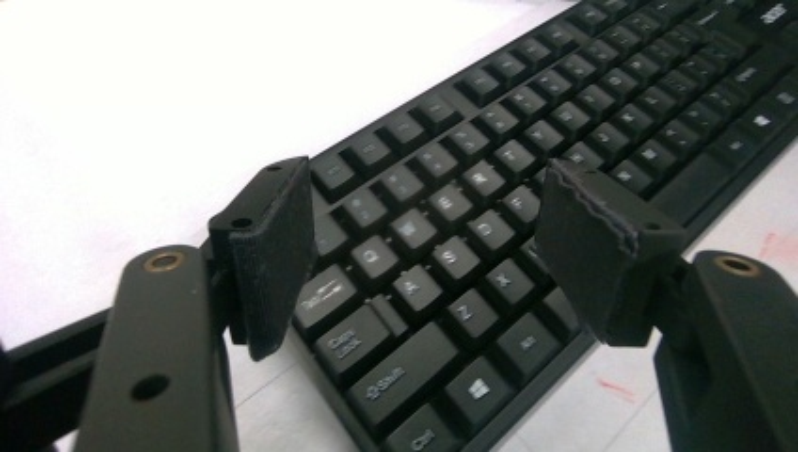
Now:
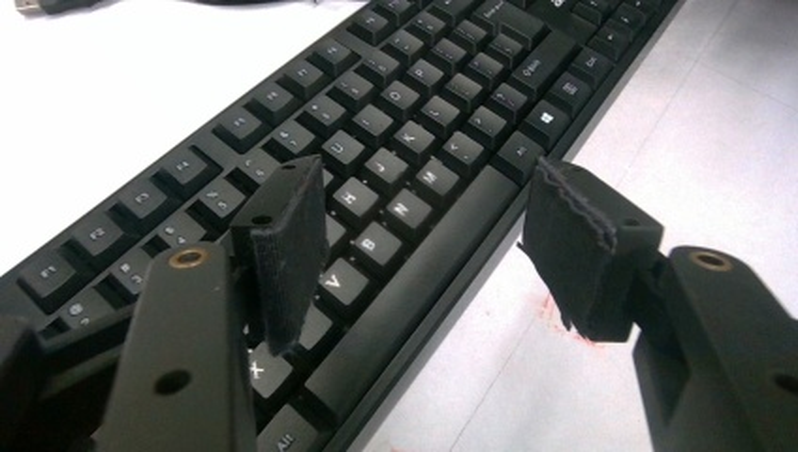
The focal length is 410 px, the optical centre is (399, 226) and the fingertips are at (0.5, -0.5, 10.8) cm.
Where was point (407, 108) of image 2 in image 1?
[626, 93]
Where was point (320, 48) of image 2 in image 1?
[546, 31]
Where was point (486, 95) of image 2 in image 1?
[699, 93]
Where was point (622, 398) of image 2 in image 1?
out of view
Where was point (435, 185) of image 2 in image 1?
[653, 161]
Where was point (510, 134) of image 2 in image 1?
[725, 129]
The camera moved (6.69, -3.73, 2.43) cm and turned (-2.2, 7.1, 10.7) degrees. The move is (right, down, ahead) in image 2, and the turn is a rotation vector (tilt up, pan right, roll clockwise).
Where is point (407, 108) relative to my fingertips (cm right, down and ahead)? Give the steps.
In image 1: (626, 93)
Lens distortion: small
Corrected for the turn = (626, 93) rotated by (2.2, -7.1, -10.7) degrees = (538, 49)
Parallax in x = 538 - 407 = 131 px
Pixels from centre = 538 - 399 = 139 px
Depth = (focal length * move right - pixels from centre * move ahead) / parallax = (410 * 6.69 - 139 * 2.43) / 131 = (2742.9 - 337.77) / 131 = 2405.13 / 131 = 18.4 cm
Right of the camera = (x - centre x) * depth / focal length = (407 - 399) * 18.4 / 410 = 0.4 cm
Down from the camera = (y - centre y) * depth / focal length = (108 - 226) * 18.4 / 410 = -5.3 cm
From the fingertips = (right, down, depth) - fingertips = (0.4, -5.3, 18.4) - (0.5, -0.5, 10.8) = (-0.1, -4.8, 7.6) cm
Between the fingers? no
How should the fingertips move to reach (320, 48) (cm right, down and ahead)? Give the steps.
In image 1: (546, 31)
Lens distortion: small
Corrected for the turn = (546, 31) rotated by (2.2, -7.1, -10.7) degrees = (454, -1)
Parallax in x = 454 - 320 = 134 px
Pixels from centre = 454 - 399 = 55 px
Depth = (focal length * move right - pixels from centre * move ahead) / parallax = (410 * 6.69 - 55 * 2.43) / 134 = (2742.9 - 133.65) / 134 = 2609.25 / 134 = 19.5 cm
Right of the camera = (x - centre x) * depth / focal length = (320 - 399) * 19.5 / 410 = -3.8 cm
Down from the camera = (y - centre y) * depth / focal length = (48 - 226) * 19.5 / 410 = -8.5 cm
From the fingertips = (right, down, depth) - fingertips = (-3.8, -8.5, 19.5) - (0.5, -0.5, 10.8) = (-4.3, -8.0, 8.7) cm
Between the fingers? no
